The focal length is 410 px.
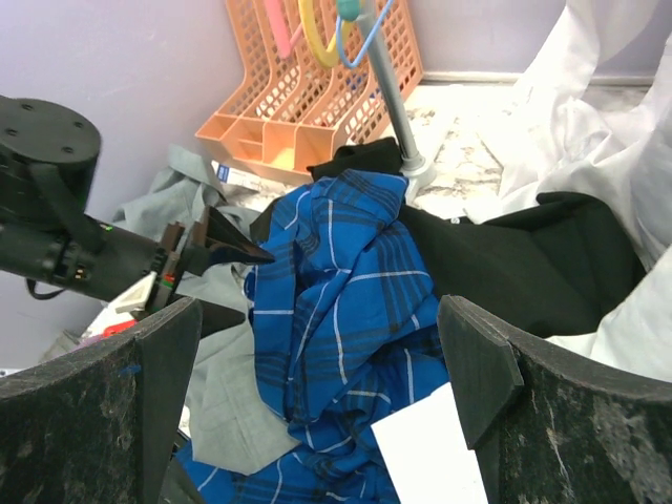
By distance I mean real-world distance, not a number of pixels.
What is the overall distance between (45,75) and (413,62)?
1.986 feet

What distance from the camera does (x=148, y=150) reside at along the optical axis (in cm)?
77.6

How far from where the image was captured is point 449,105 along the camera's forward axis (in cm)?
69.6

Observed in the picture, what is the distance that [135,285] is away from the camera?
298 millimetres

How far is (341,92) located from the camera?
798mm

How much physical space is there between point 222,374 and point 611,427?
19.07 inches

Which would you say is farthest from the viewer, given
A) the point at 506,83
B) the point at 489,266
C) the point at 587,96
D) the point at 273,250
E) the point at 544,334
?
the point at 506,83

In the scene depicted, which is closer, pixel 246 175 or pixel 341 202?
pixel 341 202

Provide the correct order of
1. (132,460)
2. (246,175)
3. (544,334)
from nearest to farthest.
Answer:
(132,460) → (544,334) → (246,175)

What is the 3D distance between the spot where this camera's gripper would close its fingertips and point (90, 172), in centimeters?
19.9

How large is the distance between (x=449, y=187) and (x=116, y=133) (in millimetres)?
581

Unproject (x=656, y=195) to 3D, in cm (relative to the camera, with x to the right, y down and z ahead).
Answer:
(24.8, -4.5, 31.8)

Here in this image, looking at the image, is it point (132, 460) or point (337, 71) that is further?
point (337, 71)

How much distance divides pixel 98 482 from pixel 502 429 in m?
0.088

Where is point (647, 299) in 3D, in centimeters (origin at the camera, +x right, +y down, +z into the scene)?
(19.2, 2.8, 25.3)

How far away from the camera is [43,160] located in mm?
231

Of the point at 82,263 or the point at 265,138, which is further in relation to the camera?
the point at 265,138

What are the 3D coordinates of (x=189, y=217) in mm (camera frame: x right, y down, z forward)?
(-245, -59, 681)

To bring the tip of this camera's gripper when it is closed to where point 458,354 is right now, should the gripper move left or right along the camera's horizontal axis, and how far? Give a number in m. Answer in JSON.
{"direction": "right", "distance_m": 0.044}

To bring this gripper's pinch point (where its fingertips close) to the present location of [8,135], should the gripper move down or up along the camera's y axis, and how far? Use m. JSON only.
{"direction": "up", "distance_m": 0.084}

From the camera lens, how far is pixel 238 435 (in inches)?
18.02

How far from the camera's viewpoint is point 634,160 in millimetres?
350

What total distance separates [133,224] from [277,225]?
0.303 metres

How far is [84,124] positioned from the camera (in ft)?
0.868

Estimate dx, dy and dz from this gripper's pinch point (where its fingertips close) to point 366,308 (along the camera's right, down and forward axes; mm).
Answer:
(30, 26, 188)

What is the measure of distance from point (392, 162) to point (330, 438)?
361 millimetres

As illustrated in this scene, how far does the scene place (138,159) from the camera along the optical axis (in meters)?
0.766
